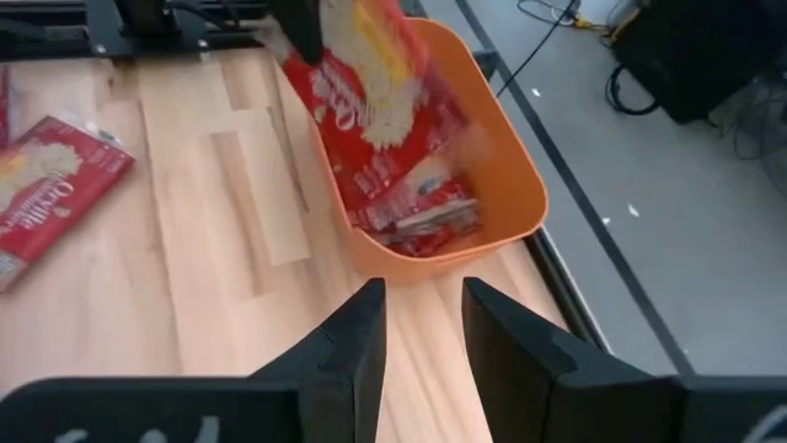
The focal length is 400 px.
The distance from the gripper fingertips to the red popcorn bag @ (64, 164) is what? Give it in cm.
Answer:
about 42.9 cm
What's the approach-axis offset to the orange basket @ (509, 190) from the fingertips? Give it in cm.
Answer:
about 29.9 cm
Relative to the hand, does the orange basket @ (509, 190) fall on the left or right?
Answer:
right
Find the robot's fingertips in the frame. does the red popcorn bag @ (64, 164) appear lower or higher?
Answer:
higher
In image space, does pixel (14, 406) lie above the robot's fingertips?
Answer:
no
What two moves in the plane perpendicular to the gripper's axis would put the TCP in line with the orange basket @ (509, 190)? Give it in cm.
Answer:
11.1 cm right and 5.5 cm down
